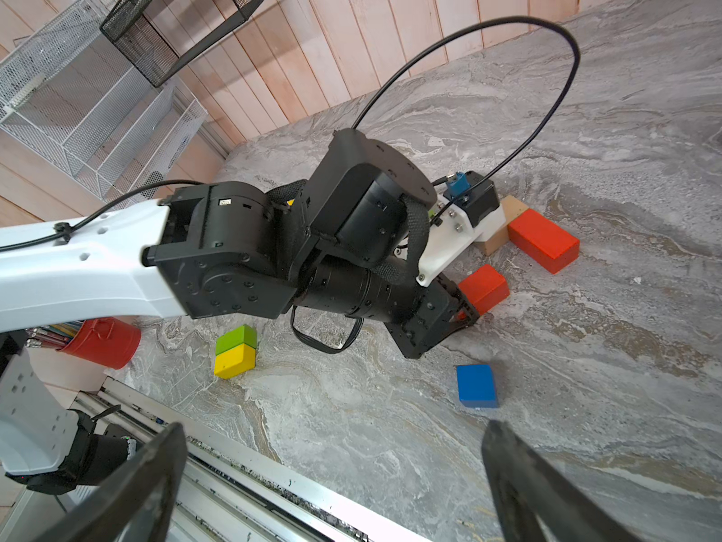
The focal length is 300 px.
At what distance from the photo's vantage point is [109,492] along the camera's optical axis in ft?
0.209

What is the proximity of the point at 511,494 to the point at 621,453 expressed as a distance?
0.784 ft

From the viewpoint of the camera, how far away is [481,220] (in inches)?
10.43

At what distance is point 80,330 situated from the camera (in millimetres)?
544

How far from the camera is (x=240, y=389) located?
17.50 inches

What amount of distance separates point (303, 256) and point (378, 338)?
0.220 m

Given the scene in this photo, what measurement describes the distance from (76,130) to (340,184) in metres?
0.744

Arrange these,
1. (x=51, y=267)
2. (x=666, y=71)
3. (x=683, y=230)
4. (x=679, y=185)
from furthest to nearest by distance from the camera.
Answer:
1. (x=666, y=71)
2. (x=679, y=185)
3. (x=683, y=230)
4. (x=51, y=267)

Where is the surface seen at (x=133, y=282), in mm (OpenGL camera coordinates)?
(-139, -7, -174)

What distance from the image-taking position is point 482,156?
460 mm

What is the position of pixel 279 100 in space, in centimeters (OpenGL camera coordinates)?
(-22.4, 43.0, -80.0)

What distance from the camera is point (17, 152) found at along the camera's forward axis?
551mm

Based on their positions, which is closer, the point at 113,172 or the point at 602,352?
the point at 602,352

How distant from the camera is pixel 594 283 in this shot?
316 mm

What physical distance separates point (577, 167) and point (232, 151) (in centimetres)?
91.2

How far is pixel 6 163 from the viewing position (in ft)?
1.773

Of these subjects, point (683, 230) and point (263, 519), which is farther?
point (263, 519)

